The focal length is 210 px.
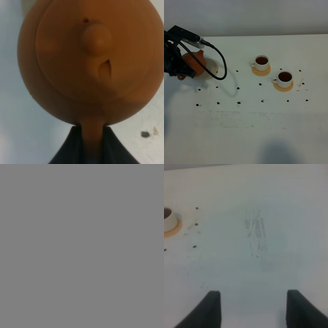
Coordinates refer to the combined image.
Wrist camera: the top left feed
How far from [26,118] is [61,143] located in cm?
4.9

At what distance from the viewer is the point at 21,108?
23.6 cm

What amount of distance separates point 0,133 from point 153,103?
0.568 ft

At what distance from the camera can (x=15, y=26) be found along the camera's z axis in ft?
0.751

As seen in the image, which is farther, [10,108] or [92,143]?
[10,108]

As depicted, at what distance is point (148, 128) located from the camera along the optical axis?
0.731 ft

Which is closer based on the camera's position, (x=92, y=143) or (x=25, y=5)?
(x=92, y=143)

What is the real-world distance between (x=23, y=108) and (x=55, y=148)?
58mm

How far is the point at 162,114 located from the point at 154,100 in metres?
0.017

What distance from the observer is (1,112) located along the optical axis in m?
0.239

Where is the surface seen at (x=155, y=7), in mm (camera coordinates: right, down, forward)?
(75, -77, 213)

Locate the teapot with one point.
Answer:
(91,57)

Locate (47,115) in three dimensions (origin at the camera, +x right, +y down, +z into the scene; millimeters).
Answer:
(-39, 37, 234)

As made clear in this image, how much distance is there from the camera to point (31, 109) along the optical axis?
23.5 cm

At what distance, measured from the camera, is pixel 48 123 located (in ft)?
0.769

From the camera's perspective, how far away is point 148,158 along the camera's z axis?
0.736 feet

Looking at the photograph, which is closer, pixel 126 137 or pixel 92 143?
pixel 92 143

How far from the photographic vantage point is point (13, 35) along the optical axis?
0.230 meters
